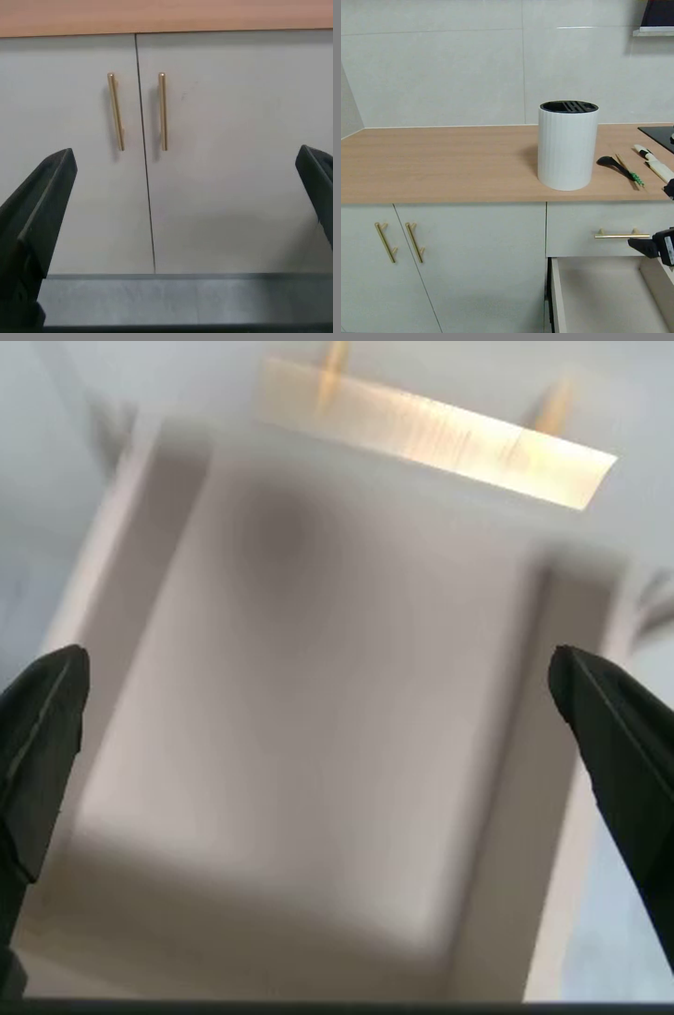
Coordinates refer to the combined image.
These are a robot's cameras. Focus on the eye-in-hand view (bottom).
What distance is the drawer @ <318, 791> from the camera at, in centimetres?
The distance from the camera to the drawer @ <318, 791> is 50.2 cm.
Which would the camera see as farther away: the spot at pixel <368, 847> or the spot at pixel <79, 609>?
When the spot at pixel <368, 847> and the spot at pixel <79, 609> are compared by camera distance, the farther is the spot at pixel <368, 847>.
Tell me the distance from the camera to the spot at pixel <351, 811>. Give it in centimetres.
The spot at pixel <351, 811> lies at roughly 50.0 cm from the camera.
75 cm: is the spot at pixel <470, 939> farther than that from the camera? True or false?
false
Could you estimate how much farther the spot at pixel <639, 976> is from the camera than the spot at pixel <370, 824>, in centimetres?
Behind the spot at pixel <370, 824>, at a greater camera distance, sits the spot at pixel <639, 976>, by 32.4 cm.
Give the depth of the spot at pixel <355, 774> relative to the camera. Give it in centimetres.
The range from the camera to the spot at pixel <355, 774> is 50.6 cm.
